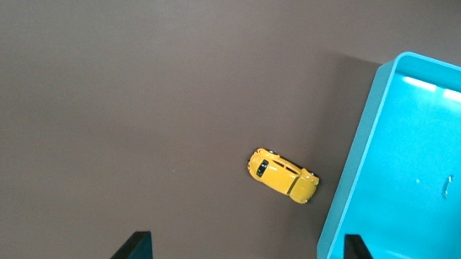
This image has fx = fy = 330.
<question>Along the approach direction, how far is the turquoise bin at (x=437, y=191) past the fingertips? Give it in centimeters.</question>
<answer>31.3 centimetres</answer>
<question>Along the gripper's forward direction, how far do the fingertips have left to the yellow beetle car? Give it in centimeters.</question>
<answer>29.1 centimetres</answer>
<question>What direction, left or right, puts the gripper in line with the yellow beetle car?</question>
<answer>right</answer>
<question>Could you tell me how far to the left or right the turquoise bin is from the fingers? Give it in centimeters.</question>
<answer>right: 26.2 centimetres</answer>
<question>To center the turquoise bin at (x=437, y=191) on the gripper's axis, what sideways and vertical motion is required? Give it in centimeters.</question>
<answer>right: 26.2 centimetres, down: 8.2 centimetres</answer>
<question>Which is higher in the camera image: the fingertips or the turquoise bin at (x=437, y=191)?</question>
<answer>the turquoise bin at (x=437, y=191)</answer>
